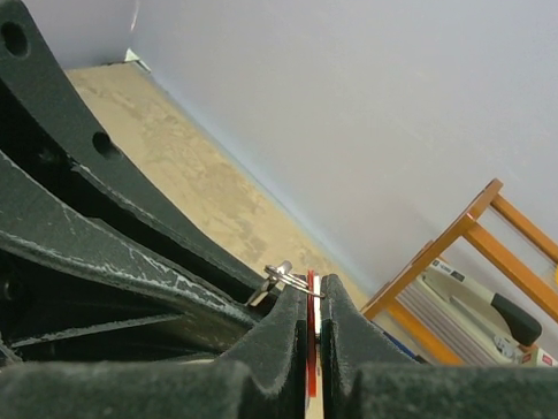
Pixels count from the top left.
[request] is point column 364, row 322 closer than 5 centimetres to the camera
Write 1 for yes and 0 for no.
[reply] 0
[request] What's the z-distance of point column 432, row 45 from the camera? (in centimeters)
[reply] ~56.0 centimetres
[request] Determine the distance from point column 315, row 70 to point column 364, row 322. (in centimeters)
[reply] ~62.0 centimetres
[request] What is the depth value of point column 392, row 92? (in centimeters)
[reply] ~61.3 centimetres
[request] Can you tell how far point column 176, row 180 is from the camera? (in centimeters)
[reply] ~70.6 centimetres
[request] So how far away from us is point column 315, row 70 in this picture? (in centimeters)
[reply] ~67.3 centimetres
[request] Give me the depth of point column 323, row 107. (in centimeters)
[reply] ~68.5 centimetres
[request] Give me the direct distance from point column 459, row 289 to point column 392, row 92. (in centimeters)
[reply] ~27.9 centimetres
